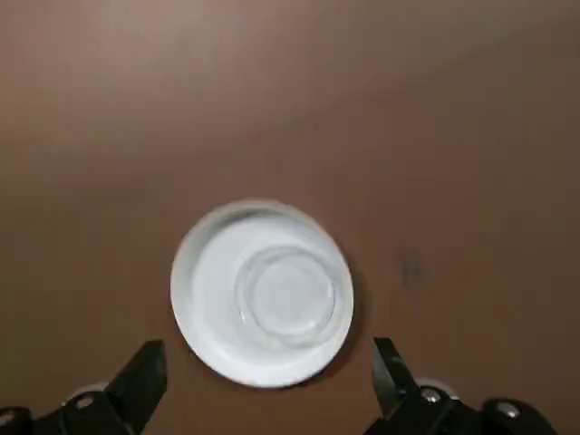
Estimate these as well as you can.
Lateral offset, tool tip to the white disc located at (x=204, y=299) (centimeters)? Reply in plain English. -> The TCP must translate sideways to align with the white disc located at (x=204, y=299), by 8.6 centimeters left.
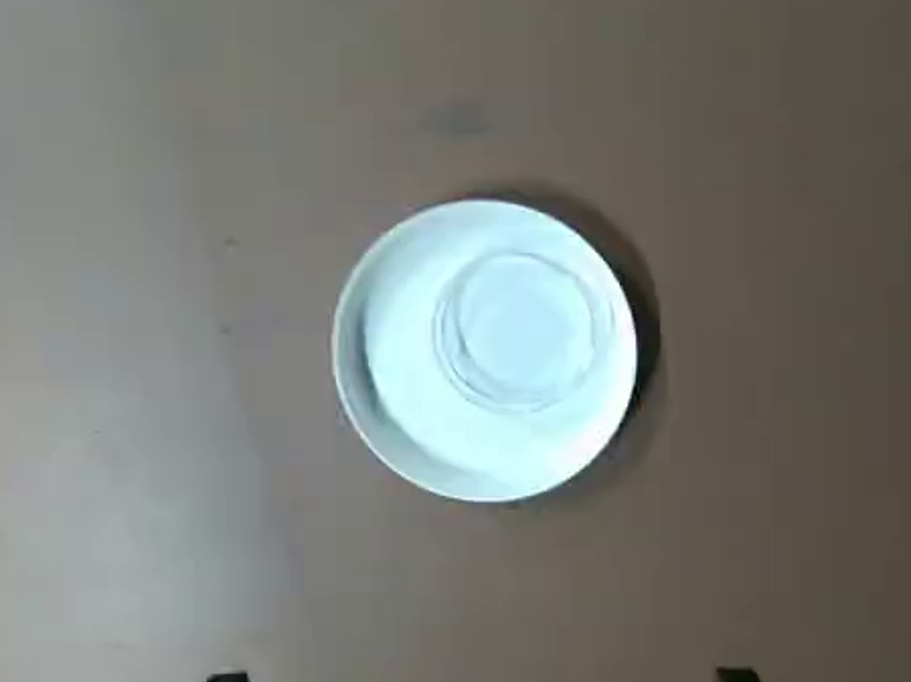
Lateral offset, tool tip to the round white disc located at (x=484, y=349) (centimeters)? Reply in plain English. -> The TCP must translate sideways to align with the round white disc located at (x=484, y=349), by 2.3 centimeters left.
